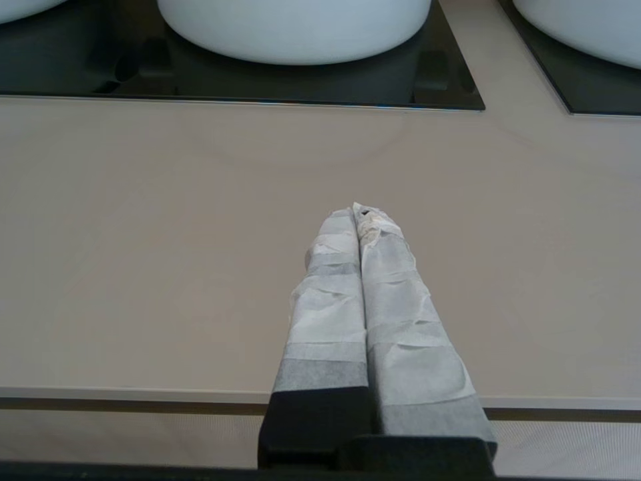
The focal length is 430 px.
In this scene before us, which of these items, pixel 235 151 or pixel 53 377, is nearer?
pixel 53 377

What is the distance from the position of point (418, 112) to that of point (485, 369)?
0.237 metres

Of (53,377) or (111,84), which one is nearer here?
(53,377)

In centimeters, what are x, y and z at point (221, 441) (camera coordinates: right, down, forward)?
(-5.1, 10.3, 21.8)

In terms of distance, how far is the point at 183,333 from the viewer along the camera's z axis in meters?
0.244

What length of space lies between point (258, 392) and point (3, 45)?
17.87 inches

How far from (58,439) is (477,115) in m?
0.385

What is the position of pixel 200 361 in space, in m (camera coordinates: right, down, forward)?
(-0.065, 0.066, 0.233)

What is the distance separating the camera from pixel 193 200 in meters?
0.308

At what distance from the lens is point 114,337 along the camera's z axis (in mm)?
241

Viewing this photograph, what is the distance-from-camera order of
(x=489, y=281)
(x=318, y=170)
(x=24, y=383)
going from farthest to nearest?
(x=318, y=170), (x=489, y=281), (x=24, y=383)

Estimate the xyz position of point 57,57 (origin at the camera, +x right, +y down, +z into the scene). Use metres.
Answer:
(-0.262, -0.182, 0.423)

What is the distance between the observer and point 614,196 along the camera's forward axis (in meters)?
0.322

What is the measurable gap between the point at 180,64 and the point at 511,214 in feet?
1.096

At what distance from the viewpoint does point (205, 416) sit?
21.7 cm

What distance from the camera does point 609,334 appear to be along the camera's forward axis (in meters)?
0.249

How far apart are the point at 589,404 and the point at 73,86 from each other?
1.530ft

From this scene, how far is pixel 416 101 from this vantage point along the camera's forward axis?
1.282ft

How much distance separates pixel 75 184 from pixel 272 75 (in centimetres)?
20.3

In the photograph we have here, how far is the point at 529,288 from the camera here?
268mm

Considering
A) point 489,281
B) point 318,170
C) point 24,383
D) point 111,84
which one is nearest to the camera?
point 24,383

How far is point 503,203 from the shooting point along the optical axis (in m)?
0.315
